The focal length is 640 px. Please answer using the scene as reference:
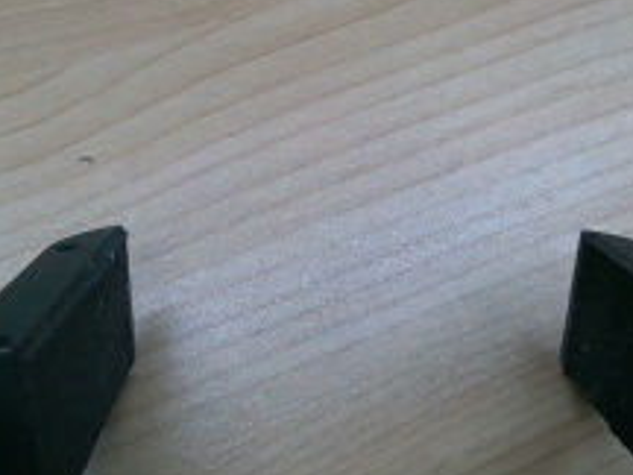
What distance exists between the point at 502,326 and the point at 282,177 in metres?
0.049

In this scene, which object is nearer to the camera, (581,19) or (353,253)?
(353,253)

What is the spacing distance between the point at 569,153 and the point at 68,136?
102 millimetres

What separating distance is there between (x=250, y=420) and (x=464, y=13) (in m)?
0.103

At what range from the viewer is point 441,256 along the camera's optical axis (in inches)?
4.67

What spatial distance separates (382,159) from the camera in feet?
0.419

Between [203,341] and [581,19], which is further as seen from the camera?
[581,19]

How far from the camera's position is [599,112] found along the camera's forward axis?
13.6 cm

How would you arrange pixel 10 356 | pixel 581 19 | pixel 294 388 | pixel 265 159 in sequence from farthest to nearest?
pixel 581 19 → pixel 265 159 → pixel 294 388 → pixel 10 356

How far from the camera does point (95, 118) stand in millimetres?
130

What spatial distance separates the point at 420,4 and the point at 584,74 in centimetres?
4.0

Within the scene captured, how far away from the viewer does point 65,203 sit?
0.394 ft

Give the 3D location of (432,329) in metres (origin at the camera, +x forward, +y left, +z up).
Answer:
(0.112, -0.020, -0.016)

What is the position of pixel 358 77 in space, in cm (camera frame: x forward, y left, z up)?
(13.7, -0.9, 3.4)

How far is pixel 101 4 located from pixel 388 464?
11.7 cm

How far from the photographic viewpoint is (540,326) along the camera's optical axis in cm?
11.3

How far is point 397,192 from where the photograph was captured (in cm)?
12.4

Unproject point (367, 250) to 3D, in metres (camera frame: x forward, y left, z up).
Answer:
(0.118, -0.009, -0.002)

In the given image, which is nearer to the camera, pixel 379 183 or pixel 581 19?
pixel 379 183

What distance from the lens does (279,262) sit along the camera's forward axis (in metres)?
0.116

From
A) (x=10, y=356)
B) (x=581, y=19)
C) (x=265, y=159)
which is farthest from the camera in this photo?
(x=581, y=19)

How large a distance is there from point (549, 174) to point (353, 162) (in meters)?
0.039

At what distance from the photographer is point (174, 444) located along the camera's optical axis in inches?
3.97
